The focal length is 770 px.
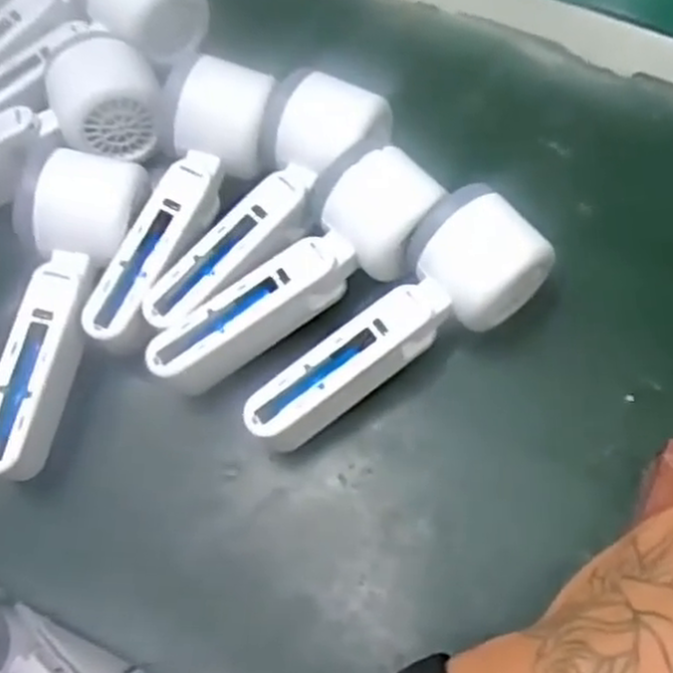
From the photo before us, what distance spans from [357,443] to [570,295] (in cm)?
13.6

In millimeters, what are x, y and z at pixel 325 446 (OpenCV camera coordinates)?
(-5, 54, 385)

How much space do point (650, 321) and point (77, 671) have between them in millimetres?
491

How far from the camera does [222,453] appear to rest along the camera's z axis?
1.277ft

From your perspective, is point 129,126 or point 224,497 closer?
point 224,497

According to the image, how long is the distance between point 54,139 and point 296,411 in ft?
0.648

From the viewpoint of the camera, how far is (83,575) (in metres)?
0.374

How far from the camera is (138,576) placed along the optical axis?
37.4 cm

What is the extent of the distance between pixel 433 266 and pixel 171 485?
0.549ft

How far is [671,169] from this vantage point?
0.407m

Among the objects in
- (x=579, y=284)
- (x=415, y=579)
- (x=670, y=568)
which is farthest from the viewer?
(x=579, y=284)

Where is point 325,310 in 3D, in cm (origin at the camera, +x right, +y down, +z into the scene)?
(-0.6, -1.4, 40.3)

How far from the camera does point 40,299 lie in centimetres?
38.2

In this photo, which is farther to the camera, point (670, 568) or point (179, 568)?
point (179, 568)

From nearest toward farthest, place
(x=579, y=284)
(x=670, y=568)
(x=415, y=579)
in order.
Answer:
(x=670, y=568) → (x=415, y=579) → (x=579, y=284)

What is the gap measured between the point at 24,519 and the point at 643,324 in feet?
1.061

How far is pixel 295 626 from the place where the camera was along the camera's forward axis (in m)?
0.355

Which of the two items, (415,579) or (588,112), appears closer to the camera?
(415,579)

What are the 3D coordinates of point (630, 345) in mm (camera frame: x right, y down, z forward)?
(153, 5, 390)

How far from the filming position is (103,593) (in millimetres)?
371

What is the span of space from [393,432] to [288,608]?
9.4cm

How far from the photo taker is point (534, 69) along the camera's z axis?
0.443 m

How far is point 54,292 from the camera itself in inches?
15.05
